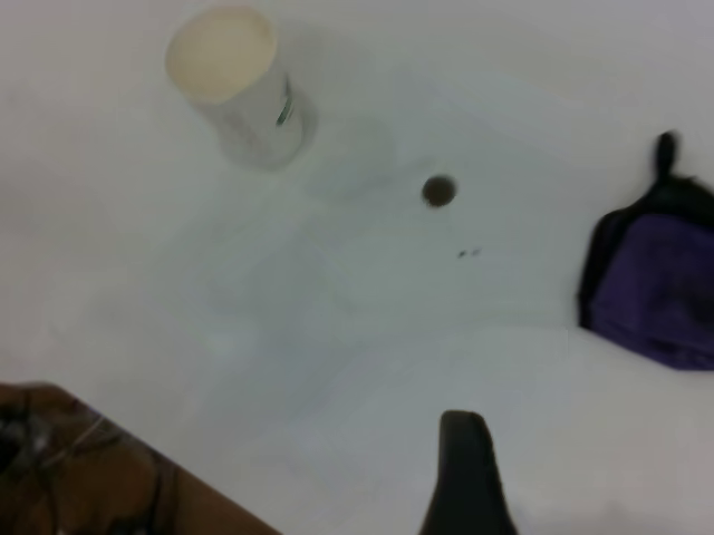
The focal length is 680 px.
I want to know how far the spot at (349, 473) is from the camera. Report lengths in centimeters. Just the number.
47.9

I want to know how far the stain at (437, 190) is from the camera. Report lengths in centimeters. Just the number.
55.2

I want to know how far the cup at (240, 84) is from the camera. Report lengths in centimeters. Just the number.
50.8

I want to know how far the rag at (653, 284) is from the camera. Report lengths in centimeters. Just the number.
46.5

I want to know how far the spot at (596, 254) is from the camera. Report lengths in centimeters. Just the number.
49.0

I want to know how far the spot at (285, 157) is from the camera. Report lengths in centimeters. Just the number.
58.6

